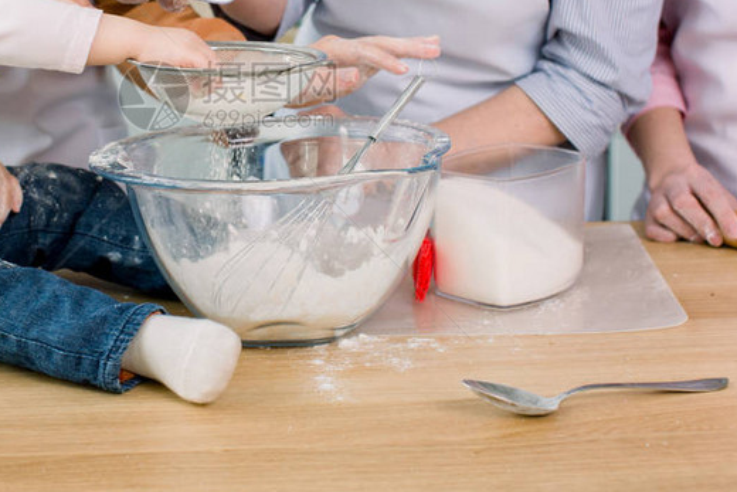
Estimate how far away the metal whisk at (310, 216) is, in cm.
94.6
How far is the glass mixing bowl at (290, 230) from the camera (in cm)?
95.5
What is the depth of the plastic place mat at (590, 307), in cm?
105.2
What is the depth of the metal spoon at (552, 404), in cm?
83.9
